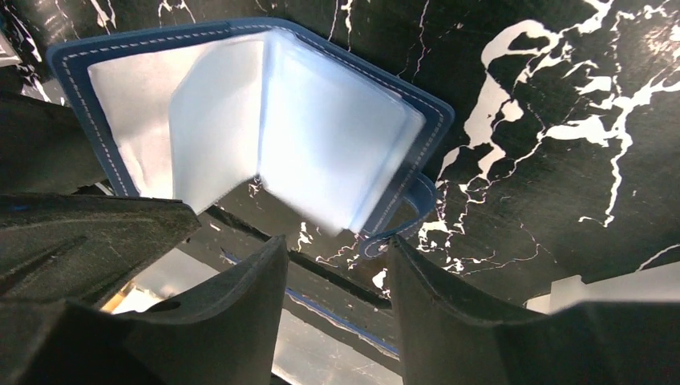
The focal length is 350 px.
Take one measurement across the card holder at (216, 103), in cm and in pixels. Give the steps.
Physical size ~ 13.8 cm
Edges: (52, 70), (423, 163)
Size in pixels = sqrt((423 - 52)**2 + (163 - 70)**2) = 382 px
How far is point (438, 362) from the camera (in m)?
0.07
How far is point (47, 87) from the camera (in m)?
0.28
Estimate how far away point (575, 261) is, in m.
0.16
